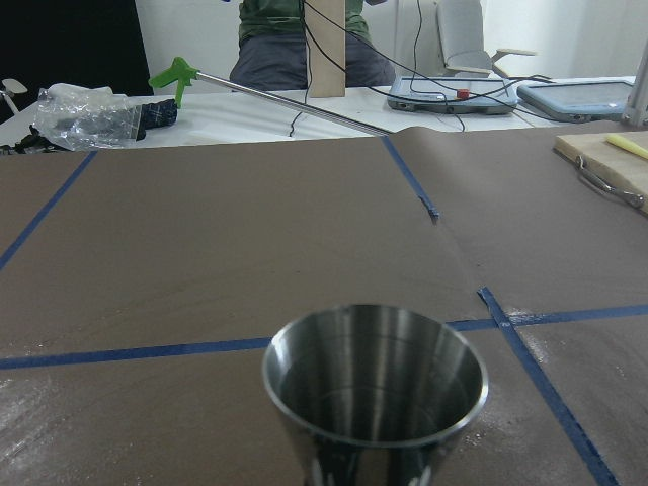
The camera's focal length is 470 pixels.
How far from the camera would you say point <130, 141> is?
about 90.6cm

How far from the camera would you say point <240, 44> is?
about 159.3cm

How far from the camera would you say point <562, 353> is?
about 31.3cm

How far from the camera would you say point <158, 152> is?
about 63.8cm

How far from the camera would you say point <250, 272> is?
about 39.7cm

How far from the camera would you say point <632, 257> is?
about 40.7cm

